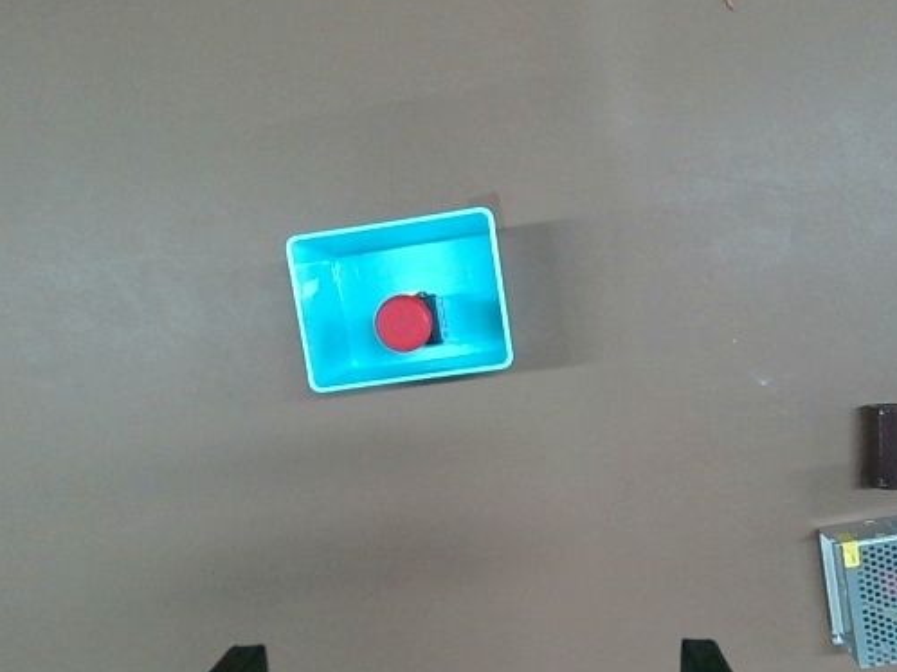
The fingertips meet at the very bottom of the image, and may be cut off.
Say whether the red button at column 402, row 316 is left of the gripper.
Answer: yes
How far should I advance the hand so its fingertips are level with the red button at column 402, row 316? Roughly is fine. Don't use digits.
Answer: three hundred twelve millimetres
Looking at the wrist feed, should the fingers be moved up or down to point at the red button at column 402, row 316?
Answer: up
